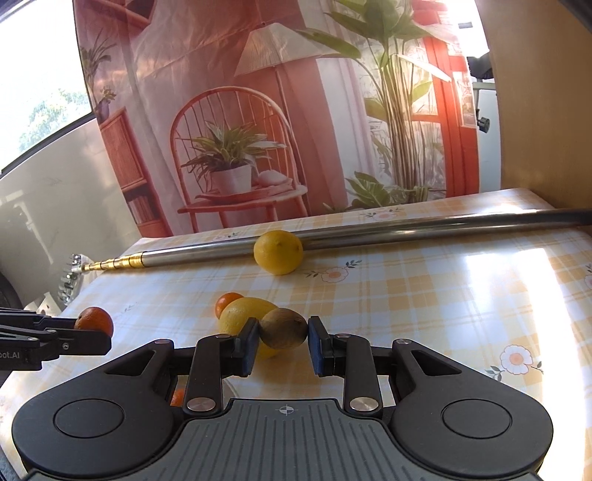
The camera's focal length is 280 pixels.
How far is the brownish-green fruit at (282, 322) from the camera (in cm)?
14.0
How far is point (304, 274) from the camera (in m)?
0.336
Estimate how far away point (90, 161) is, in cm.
101.9
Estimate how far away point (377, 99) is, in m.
0.576
